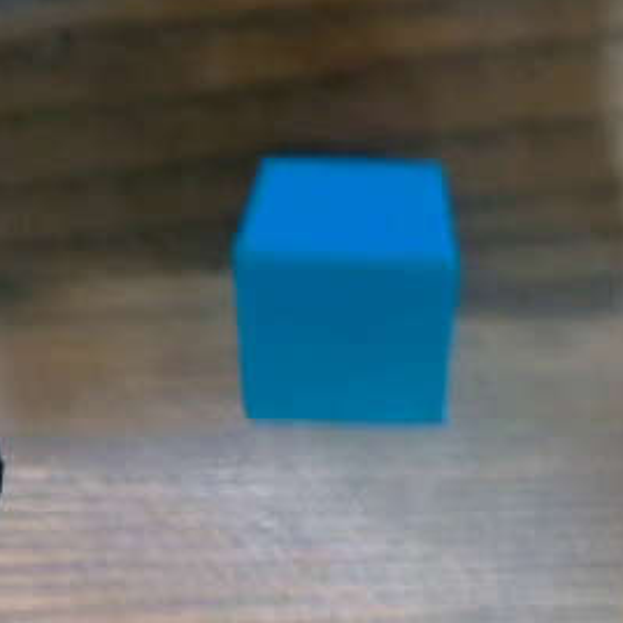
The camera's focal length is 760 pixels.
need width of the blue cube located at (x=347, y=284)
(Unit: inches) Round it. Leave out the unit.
1

